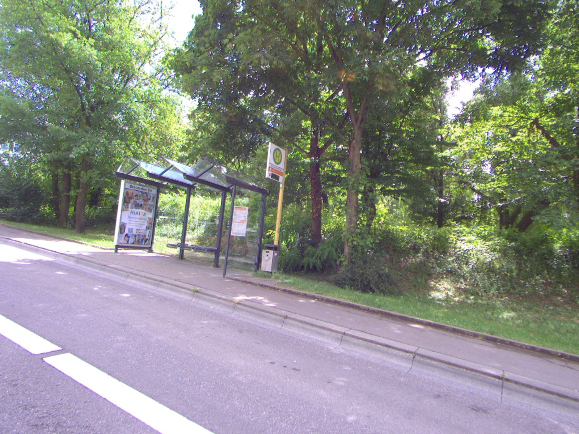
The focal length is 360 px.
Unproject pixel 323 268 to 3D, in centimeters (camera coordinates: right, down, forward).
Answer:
(119, 170, 1227)

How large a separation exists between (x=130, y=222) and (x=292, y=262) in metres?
5.41

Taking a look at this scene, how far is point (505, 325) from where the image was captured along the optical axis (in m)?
6.92

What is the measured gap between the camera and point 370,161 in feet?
39.3

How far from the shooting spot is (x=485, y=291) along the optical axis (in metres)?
10.3

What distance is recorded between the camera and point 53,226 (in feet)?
62.9

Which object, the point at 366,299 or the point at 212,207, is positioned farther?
the point at 212,207

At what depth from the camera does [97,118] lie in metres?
15.4

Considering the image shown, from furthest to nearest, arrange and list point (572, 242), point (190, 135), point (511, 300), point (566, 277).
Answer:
point (190, 135)
point (572, 242)
point (566, 277)
point (511, 300)

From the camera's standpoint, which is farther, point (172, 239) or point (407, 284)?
point (172, 239)

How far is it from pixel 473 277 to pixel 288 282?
6.22 m

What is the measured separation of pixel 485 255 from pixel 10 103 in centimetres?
1732

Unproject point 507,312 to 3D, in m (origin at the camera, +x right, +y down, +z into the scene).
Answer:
(5.41, 2.28, 8.76)

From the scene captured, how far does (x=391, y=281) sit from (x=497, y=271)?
4024 mm

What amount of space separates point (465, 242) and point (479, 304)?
5.13m

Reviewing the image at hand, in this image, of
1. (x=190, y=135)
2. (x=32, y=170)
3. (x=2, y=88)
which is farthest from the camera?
(x=190, y=135)

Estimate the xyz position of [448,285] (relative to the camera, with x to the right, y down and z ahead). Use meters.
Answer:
(4.81, 2.00, 10.68)

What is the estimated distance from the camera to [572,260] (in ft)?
36.3

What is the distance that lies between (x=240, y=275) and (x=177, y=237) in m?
8.71

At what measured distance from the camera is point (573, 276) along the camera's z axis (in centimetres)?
1035

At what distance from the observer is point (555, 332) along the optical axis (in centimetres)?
681

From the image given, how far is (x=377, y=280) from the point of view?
993 cm
